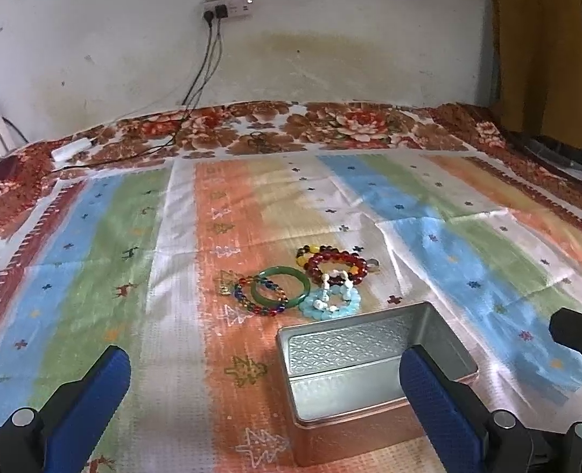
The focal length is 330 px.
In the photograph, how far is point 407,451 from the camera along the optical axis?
21.0 centimetres

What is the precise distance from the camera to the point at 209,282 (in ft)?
1.336

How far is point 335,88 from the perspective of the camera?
1.146m

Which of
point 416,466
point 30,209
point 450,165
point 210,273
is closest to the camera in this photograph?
point 416,466

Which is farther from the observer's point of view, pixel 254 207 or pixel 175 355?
pixel 254 207

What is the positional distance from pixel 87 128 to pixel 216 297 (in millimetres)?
1027

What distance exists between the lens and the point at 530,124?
3.219ft

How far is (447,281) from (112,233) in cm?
53.0

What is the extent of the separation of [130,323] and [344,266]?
0.927ft

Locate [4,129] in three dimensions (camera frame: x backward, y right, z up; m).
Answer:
(-0.867, -1.089, 0.443)

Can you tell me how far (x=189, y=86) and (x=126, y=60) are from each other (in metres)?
0.255

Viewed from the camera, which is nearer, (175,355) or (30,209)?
(175,355)

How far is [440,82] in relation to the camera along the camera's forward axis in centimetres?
119.5

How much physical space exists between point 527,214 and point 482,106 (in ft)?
3.041

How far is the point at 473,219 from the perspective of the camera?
575 mm

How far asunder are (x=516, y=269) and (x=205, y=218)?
20.73 inches

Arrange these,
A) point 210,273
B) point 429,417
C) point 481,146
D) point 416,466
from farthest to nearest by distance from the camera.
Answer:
point 481,146 > point 210,273 > point 416,466 > point 429,417

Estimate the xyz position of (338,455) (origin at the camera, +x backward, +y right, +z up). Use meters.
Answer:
(-0.205, 0.039, -0.161)

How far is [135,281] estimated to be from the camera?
1.306 feet

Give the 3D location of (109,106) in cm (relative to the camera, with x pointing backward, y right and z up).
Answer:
(-99.8, -64.1, 48.0)

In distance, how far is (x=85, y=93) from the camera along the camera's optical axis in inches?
37.37

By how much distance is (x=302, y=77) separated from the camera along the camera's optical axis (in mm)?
1104

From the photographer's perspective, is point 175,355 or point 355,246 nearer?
point 175,355
